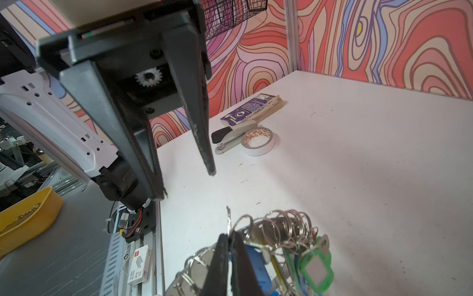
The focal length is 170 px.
Query: What does the tape roll measure across?
Result: Around 0.09 metres.
Query: So how far away from us is the tape roll in this picture?
Result: Around 0.47 metres.
